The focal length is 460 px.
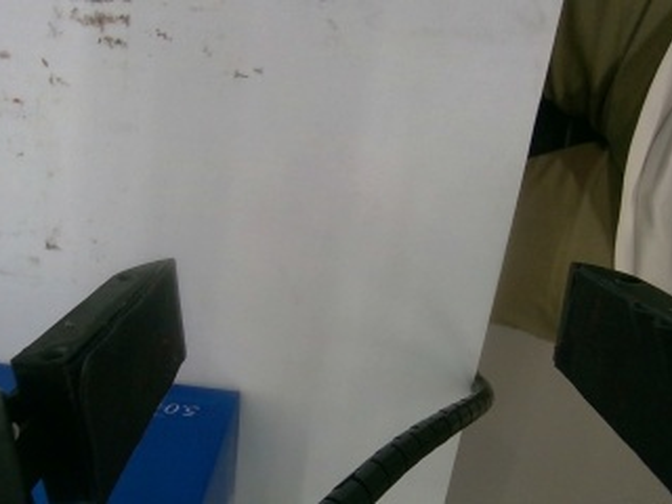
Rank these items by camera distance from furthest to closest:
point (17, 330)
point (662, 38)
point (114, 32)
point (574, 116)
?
point (574, 116), point (662, 38), point (17, 330), point (114, 32)

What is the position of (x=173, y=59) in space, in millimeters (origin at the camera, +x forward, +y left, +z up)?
(239, 86, 102)

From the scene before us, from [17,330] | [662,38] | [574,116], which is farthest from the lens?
[574,116]

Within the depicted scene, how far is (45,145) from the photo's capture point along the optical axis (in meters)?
0.245

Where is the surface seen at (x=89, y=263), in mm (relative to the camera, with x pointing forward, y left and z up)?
(258, 142, -7)

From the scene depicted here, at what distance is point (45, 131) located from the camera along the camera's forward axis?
24.3 centimetres

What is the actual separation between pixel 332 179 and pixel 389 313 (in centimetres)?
8.5

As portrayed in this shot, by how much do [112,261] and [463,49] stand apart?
8.94 inches

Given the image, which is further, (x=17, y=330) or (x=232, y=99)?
(x=17, y=330)

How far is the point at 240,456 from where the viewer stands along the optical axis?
28.6cm

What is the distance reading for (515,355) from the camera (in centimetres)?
82.5

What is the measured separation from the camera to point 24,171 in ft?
0.809

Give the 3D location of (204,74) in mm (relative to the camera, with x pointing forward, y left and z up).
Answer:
(241, 70, 95)

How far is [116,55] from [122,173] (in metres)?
0.062

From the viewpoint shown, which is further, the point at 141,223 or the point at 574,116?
the point at 574,116

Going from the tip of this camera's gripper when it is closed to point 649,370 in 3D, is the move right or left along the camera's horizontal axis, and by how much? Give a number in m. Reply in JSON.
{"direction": "right", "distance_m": 0.042}

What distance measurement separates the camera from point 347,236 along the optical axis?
0.855 feet

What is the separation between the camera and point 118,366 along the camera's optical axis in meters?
0.071

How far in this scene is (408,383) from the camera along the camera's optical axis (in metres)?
0.280

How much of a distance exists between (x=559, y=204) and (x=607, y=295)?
0.328m

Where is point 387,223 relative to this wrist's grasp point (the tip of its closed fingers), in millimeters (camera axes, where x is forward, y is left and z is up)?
(146, -22, 24)

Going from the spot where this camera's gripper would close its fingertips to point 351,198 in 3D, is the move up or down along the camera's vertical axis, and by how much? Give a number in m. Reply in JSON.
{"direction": "up", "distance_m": 0.038}

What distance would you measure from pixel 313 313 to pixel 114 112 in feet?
0.515

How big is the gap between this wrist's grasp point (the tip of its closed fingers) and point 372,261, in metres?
0.151

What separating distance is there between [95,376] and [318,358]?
0.711 ft

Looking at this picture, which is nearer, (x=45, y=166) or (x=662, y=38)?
(x=45, y=166)

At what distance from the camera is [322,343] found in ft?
0.895
